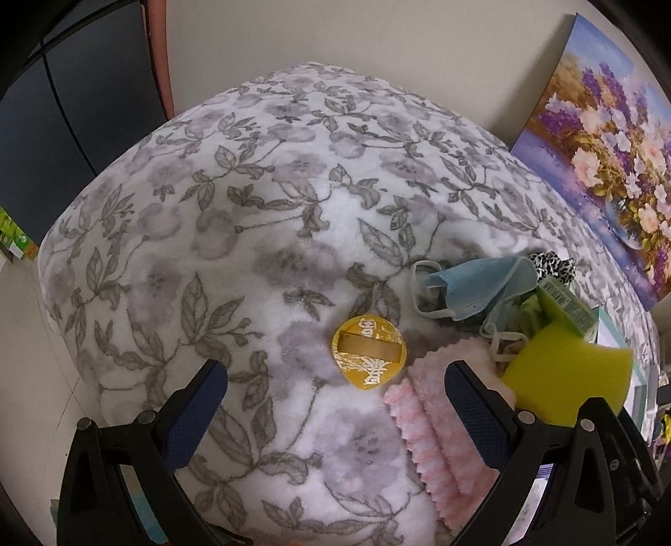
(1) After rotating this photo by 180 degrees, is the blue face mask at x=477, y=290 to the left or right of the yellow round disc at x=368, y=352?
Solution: left
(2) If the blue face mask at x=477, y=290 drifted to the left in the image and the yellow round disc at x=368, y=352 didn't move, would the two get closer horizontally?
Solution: yes
